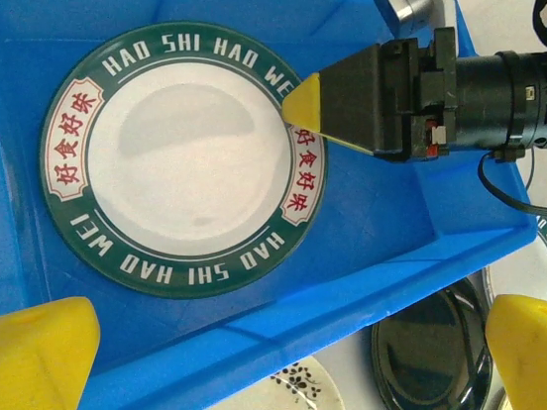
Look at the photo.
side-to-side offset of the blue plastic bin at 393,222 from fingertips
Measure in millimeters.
right 99 mm
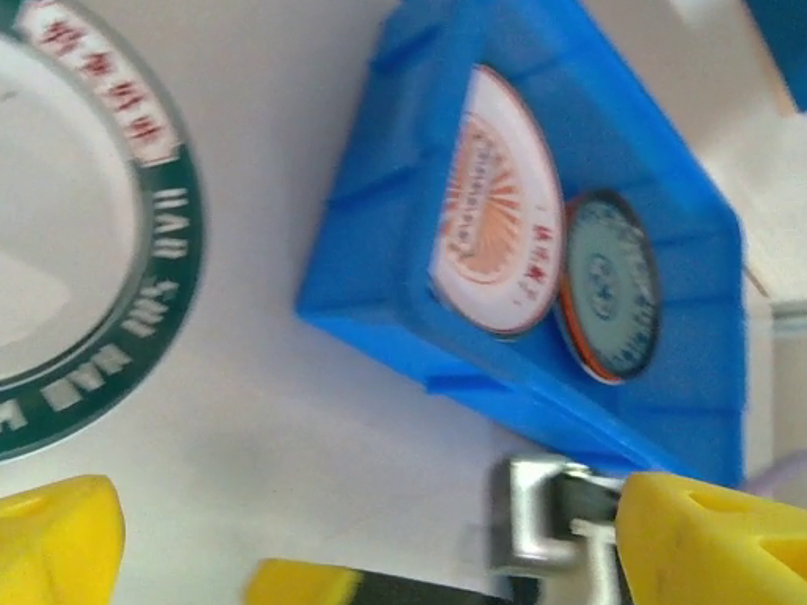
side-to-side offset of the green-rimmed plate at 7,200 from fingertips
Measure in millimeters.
left 134 mm
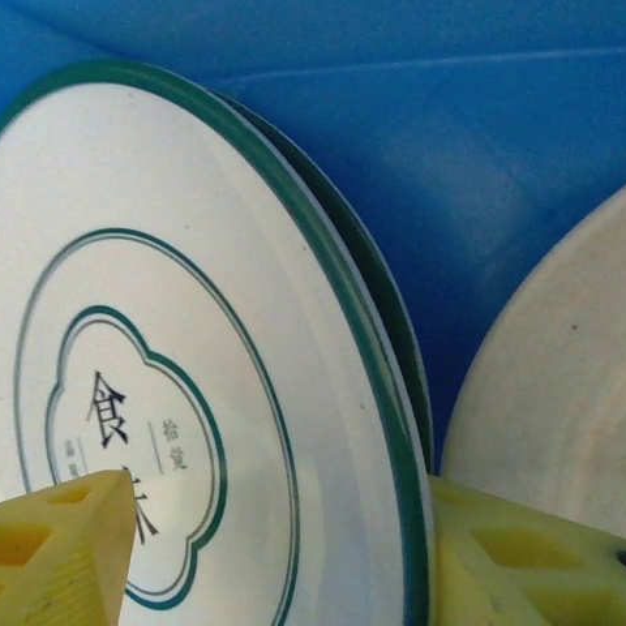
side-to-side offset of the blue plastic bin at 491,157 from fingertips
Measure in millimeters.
right 46 mm
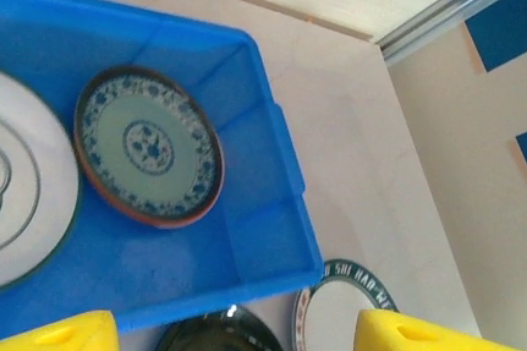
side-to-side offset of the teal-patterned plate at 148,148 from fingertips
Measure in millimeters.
left 76 mm
